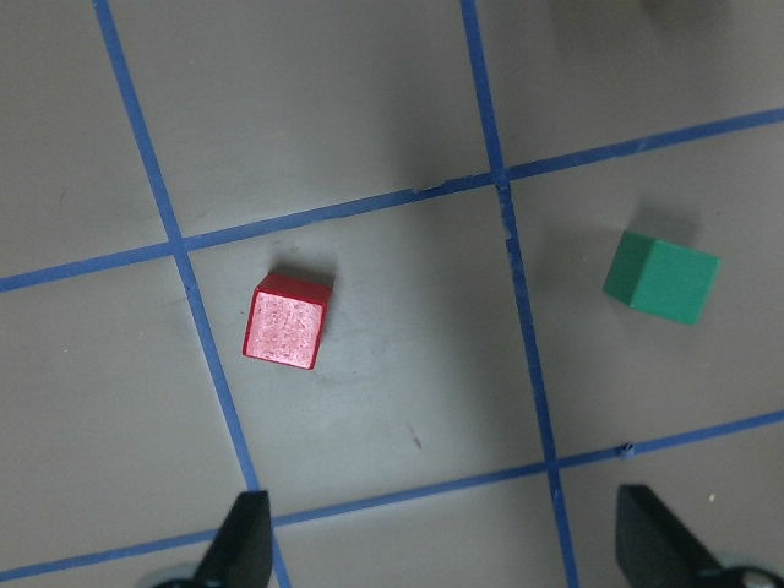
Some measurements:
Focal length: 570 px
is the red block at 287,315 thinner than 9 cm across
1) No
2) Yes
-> 2)
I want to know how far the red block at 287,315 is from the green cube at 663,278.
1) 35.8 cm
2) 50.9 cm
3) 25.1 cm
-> 3)
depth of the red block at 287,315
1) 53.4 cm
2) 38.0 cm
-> 2)
